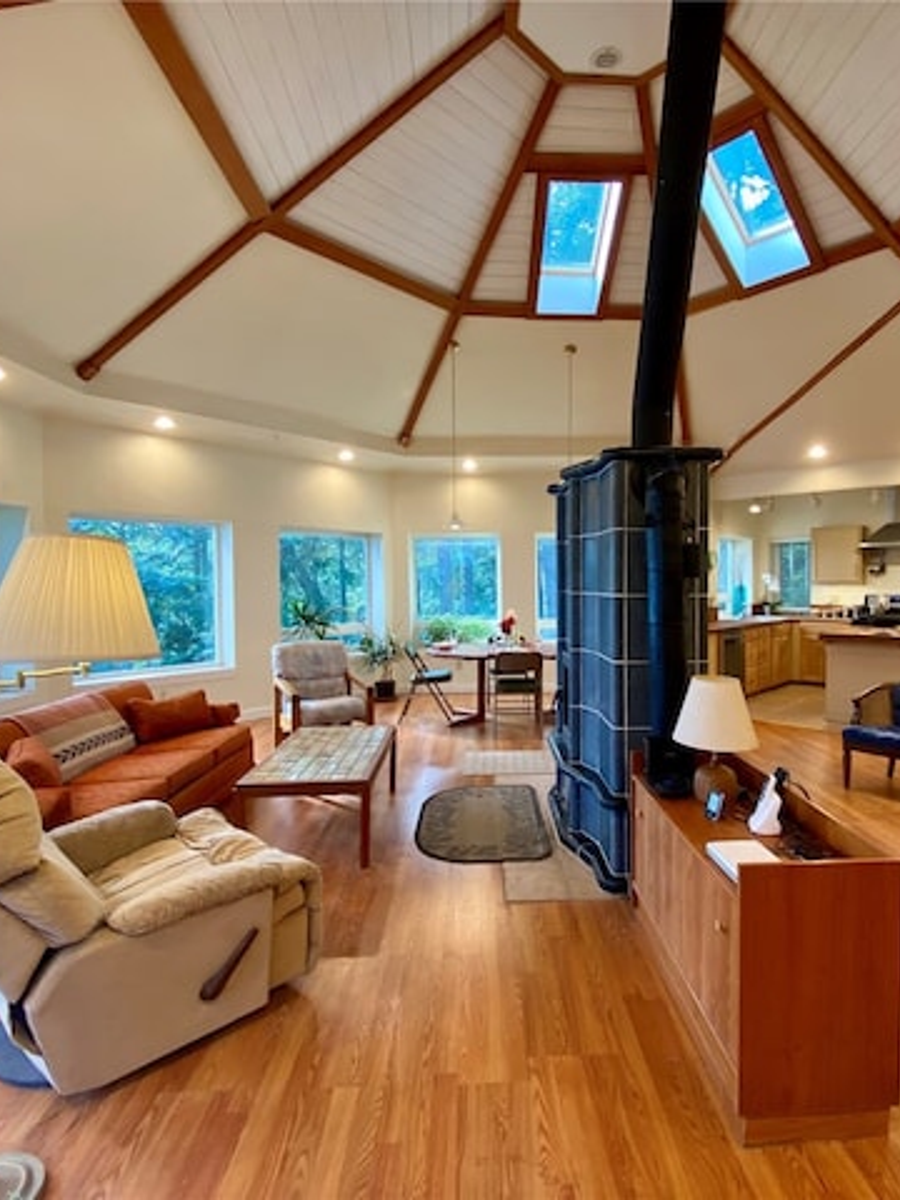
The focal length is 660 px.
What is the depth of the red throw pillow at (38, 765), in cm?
314.5
